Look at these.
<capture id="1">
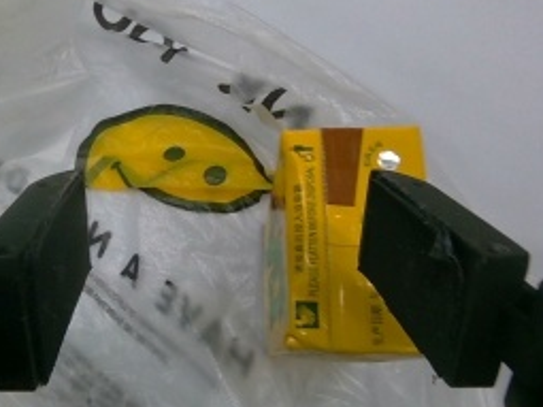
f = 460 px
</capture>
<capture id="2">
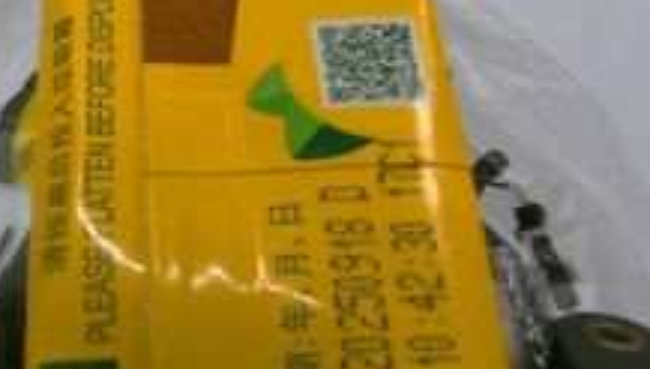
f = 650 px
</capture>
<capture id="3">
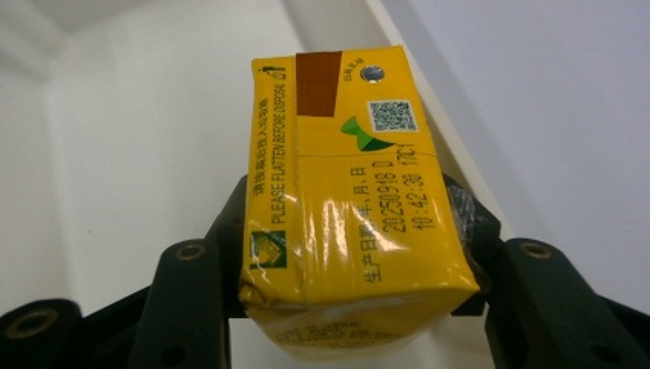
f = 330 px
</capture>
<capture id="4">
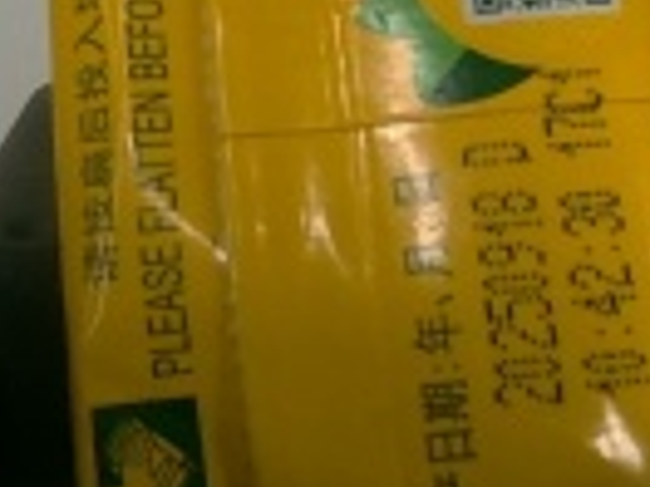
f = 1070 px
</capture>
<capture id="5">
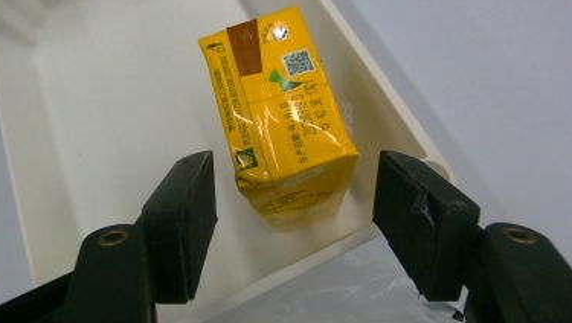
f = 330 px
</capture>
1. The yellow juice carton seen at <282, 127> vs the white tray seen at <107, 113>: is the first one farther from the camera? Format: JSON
{"result": false}
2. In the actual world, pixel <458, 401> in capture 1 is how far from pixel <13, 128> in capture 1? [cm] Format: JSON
{"result_cm": 25.2}
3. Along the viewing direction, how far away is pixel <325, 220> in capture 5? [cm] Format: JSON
{"result_cm": 19.9}
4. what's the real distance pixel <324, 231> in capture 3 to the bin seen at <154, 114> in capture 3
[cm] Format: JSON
{"result_cm": 18.5}
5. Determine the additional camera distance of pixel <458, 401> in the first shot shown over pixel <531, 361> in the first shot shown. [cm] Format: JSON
{"result_cm": 14.2}
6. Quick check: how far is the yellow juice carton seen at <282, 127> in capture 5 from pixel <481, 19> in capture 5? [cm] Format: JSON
{"result_cm": 21.5}
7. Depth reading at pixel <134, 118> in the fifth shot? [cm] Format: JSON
{"result_cm": 23.9}
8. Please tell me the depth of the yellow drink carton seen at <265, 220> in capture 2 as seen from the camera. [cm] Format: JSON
{"result_cm": 6.9}
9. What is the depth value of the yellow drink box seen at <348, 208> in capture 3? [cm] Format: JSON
{"result_cm": 7.0}
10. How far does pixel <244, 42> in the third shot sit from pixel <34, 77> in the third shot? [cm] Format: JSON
{"result_cm": 13.6}
